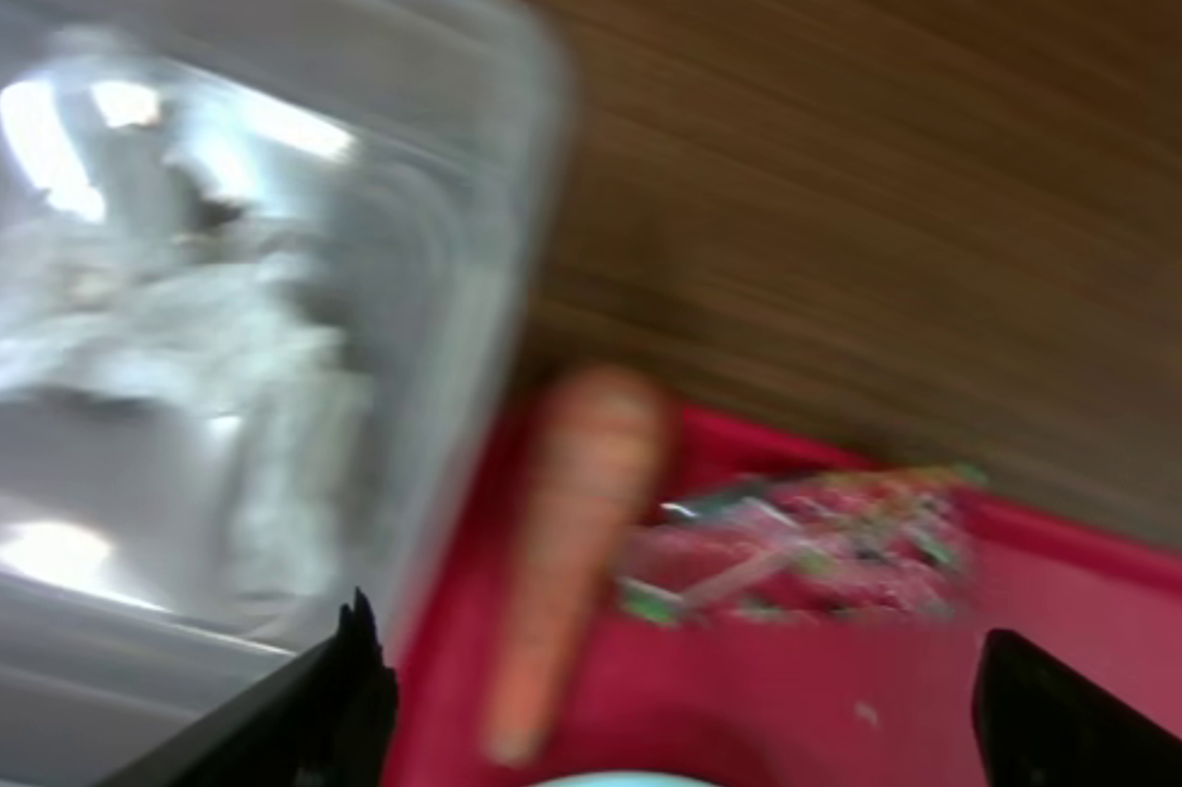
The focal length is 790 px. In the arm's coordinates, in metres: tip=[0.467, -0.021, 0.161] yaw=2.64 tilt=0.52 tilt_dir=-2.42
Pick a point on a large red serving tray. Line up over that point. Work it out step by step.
Large red serving tray: at (810, 715)
Where the gripper would land: (592, 523)
Offset right in the picture ≈ 0.081 m
Offset up in the picture ≈ -0.074 m
Picture right, in the arm's axes = (cos(yaw), sin(yaw)) = (cos(2.64), sin(2.64)) = (-0.877, 0.481)
Picture up, in the arm's axes = (-sin(yaw), cos(yaw)) = (-0.481, -0.877)
Move = offset right × picture right + offset up × picture up = 0.081 × (-0.877, 0.481) + (-0.074) × (-0.481, -0.877) = (-0.035, 0.104) m
Target = tip + move = (0.467, -0.021) + (-0.035, 0.104) = (0.432, 0.083) m
Distance to move = √((-0.035)² + 0.104²) = 0.110 m
Lined up already (within 0.02 m)? 0.110 ≥ 0.02, so no
